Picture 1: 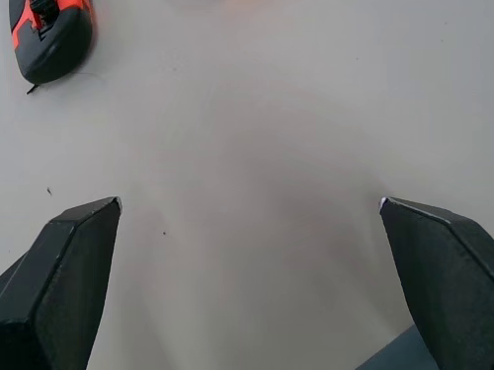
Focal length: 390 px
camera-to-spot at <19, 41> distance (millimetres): 159
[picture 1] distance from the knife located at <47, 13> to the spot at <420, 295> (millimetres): 171
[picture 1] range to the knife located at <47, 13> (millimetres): 157
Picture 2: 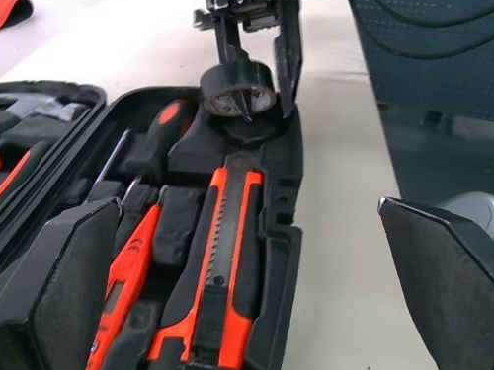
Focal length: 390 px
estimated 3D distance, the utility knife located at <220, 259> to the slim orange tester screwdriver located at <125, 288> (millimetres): 43
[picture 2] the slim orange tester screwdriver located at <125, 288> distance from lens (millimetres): 167
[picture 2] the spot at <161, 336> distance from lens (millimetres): 152
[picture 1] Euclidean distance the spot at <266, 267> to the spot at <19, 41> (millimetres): 141
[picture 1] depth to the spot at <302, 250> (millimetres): 108
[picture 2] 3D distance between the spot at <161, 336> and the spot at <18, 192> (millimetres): 121
